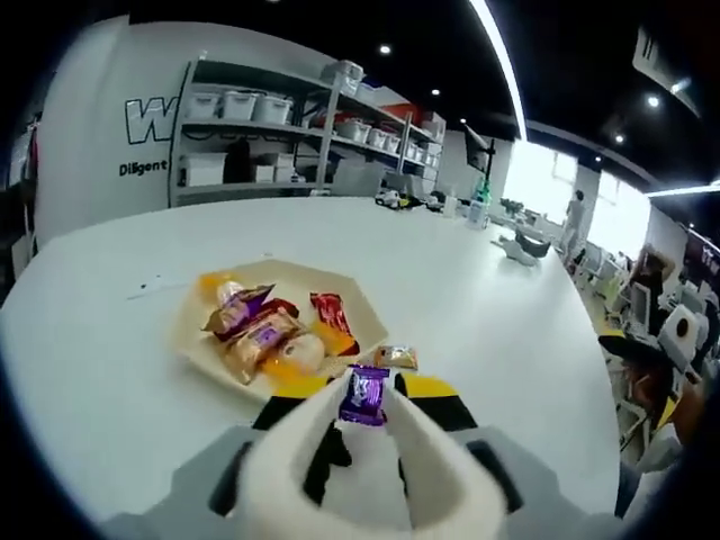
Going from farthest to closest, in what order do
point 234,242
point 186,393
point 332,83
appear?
1. point 332,83
2. point 234,242
3. point 186,393

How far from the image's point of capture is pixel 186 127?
4.014 feet

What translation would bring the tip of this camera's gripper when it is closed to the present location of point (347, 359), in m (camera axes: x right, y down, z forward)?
(-0.010, 0.017, 0.046)

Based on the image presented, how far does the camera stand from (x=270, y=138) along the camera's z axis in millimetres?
2245

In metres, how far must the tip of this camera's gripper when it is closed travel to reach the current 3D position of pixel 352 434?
0.07

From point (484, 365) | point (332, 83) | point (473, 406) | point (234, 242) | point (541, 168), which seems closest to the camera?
point (473, 406)

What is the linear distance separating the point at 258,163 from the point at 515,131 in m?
5.26

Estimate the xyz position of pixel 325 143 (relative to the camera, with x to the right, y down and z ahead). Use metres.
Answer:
(-0.386, -1.267, 2.114)

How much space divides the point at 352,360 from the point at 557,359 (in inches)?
11.52

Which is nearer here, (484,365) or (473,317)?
(484,365)

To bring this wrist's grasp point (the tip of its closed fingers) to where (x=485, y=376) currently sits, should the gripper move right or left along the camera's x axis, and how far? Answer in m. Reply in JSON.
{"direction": "right", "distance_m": 0.129}

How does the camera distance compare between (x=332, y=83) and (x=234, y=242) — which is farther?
(x=332, y=83)

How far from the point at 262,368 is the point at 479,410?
190mm

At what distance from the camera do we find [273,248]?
0.43 m

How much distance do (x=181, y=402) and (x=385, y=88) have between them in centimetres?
442.3

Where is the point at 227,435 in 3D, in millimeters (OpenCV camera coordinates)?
(-42, 51, 51)

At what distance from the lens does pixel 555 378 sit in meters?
0.20

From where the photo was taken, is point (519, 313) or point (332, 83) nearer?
point (519, 313)

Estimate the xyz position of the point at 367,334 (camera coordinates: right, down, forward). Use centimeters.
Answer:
(0.3, 6.1, 22.0)

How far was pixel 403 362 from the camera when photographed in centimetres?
20.8

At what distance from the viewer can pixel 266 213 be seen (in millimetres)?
686

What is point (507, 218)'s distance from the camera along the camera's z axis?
278.9 centimetres

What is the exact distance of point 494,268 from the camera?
21.81 inches

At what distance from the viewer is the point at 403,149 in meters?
3.06

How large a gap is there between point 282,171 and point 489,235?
6.745 feet

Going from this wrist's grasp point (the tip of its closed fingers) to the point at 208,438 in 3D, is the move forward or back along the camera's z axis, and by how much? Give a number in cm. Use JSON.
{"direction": "back", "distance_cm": 2.0}

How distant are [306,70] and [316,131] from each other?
3.781 feet
